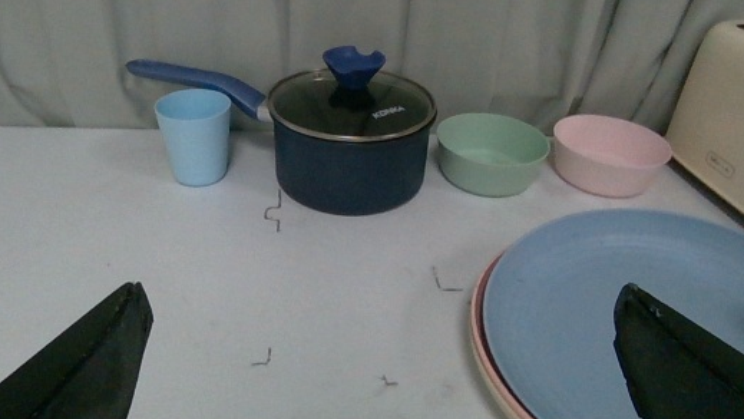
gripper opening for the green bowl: 11.1 cm
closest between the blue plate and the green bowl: the blue plate
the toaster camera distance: 58.2 cm
